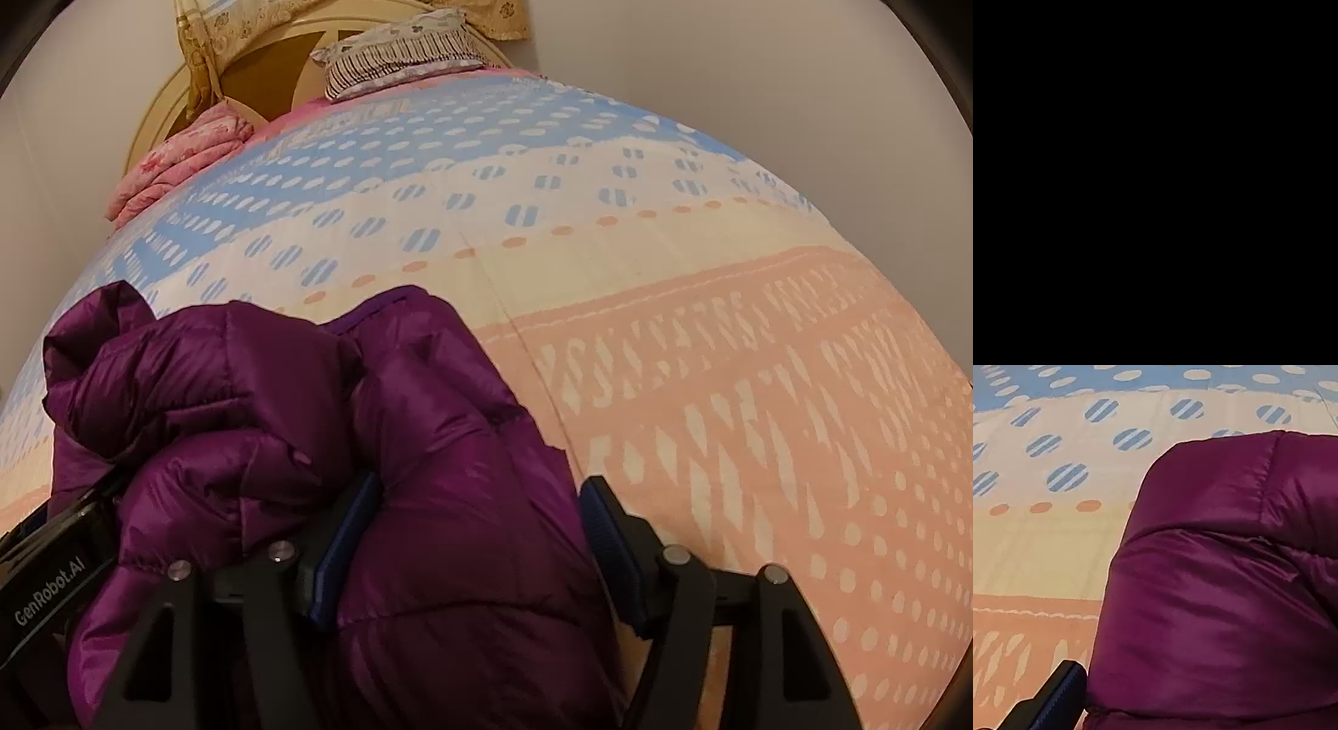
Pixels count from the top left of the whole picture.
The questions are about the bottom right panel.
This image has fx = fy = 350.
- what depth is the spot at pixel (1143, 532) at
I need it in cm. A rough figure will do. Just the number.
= 11
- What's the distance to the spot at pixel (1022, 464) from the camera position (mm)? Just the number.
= 251
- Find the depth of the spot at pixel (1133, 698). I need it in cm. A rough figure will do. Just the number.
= 9
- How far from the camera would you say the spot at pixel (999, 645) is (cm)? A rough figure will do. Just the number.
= 16
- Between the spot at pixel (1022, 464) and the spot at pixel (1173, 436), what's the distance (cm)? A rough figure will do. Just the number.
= 11
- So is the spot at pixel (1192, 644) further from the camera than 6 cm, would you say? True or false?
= true
